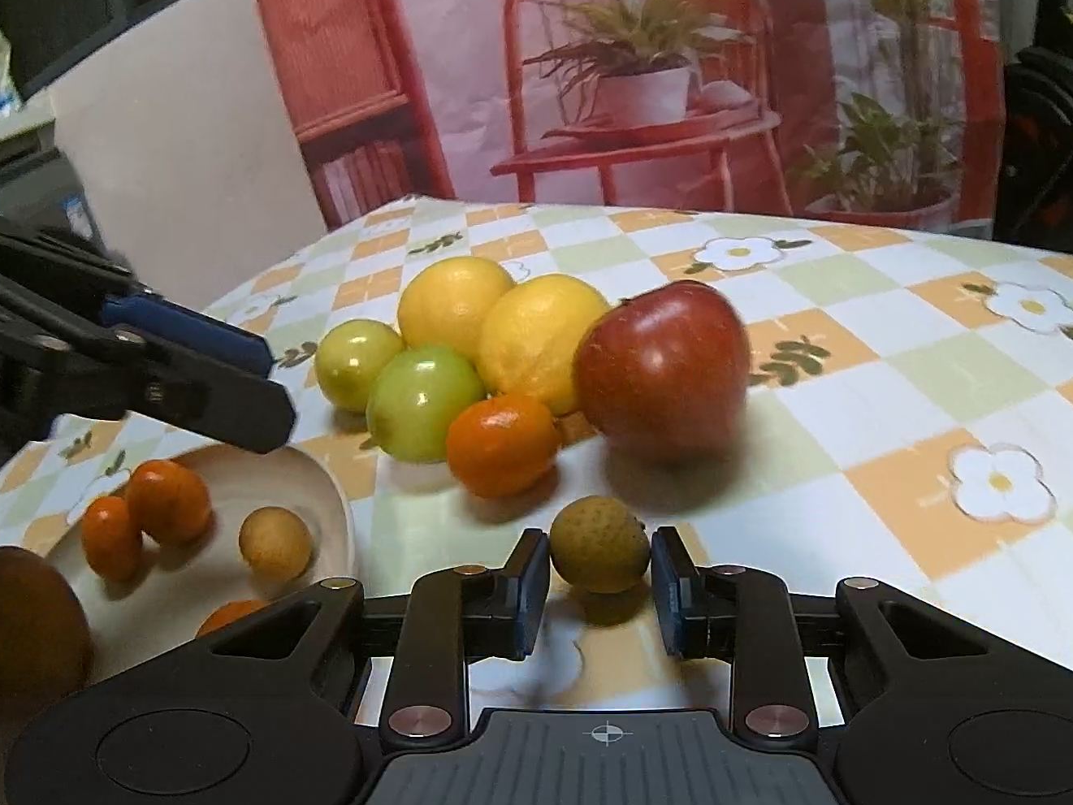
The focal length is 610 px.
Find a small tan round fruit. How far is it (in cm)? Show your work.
Location: (598, 538)
Edge pixels: (599, 496), (599, 593)
Size in the image = 593 - 496 = 97 px
Real size ≈ 2.5 cm
Depth = focal length · real size / size in the image = 610 · 2.5 / 97 = 15.7 cm
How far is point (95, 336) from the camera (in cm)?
9.9
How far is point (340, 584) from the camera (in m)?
0.09
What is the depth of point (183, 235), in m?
1.05
